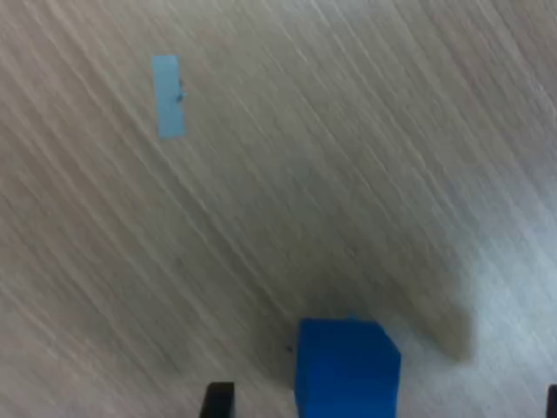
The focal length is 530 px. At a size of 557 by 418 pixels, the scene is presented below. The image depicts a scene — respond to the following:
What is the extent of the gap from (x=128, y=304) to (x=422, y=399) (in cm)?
10.0

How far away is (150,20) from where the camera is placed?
154 millimetres

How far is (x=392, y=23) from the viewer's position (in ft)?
0.516

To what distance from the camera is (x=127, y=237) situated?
0.533 feet

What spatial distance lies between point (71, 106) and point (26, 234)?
0.041 metres

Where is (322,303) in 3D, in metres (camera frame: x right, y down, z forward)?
(0.014, 0.029, 0.169)

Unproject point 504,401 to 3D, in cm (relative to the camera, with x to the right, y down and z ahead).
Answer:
(7.5, 6.3, 17.7)

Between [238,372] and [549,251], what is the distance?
0.106 metres

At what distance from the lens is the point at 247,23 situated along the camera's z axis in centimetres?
15.5

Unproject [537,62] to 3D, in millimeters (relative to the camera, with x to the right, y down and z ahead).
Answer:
(78, -44, 161)

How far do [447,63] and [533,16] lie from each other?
1.11 inches

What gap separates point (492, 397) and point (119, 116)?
148 millimetres

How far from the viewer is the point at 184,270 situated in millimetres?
165

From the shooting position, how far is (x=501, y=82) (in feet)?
0.529

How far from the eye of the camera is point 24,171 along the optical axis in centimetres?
15.8

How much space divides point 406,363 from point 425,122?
77 mm

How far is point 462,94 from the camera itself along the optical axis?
16.1 cm

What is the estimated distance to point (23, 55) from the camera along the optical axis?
0.153 meters
